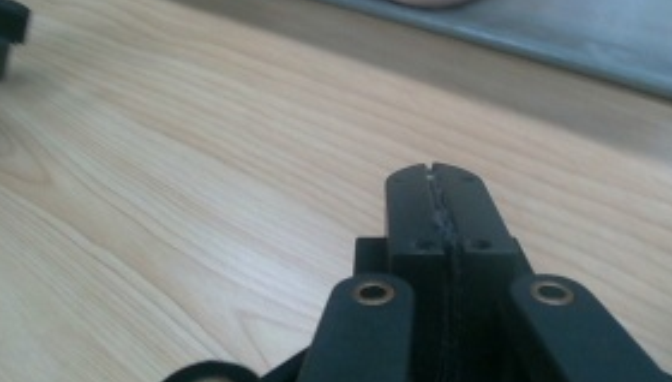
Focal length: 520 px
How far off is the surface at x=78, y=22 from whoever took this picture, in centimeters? 39.0 centimeters from the camera.
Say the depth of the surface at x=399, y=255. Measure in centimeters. Somewhere near 8.0 centimeters.
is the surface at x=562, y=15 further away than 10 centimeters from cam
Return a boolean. True
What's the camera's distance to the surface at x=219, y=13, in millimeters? Depth: 368 millimeters.
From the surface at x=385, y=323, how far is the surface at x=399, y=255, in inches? Close to 0.6 inches.
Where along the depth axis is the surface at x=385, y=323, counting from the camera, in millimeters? Around 66 millimeters.
